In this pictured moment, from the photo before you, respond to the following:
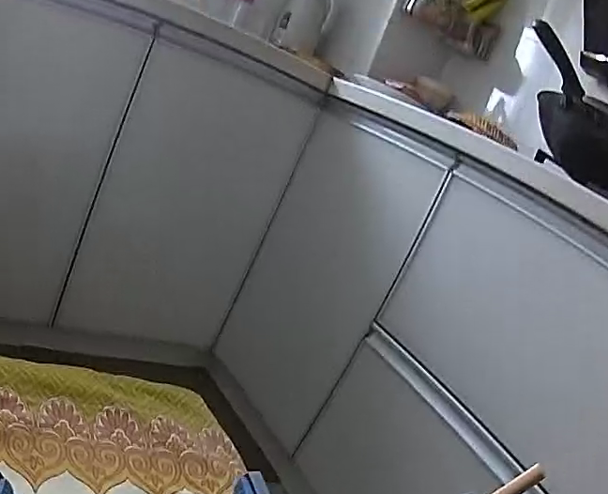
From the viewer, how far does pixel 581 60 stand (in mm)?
1259

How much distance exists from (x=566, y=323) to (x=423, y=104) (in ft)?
3.01

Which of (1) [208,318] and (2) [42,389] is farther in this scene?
(1) [208,318]

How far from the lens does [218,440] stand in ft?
2.04

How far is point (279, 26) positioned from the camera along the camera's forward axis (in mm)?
1619

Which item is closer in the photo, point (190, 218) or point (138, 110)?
point (138, 110)

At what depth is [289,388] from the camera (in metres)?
1.14

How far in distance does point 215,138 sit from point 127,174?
7.55 inches

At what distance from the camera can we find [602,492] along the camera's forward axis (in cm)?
64.4

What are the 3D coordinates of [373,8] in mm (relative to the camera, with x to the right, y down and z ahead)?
(237, -681, 1574)

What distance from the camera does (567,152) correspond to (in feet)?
3.34

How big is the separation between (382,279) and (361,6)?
95.8 centimetres

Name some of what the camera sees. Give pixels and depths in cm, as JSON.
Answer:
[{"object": "kettle", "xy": [309, 13], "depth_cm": 159.6}, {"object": "wok", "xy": [607, 147], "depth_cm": 92.2}]

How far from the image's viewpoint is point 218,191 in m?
1.19

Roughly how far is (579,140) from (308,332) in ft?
2.14

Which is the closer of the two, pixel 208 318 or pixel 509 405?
pixel 509 405

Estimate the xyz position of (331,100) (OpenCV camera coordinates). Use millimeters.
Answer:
(71, -313, 1223)

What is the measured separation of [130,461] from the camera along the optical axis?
1.680 ft
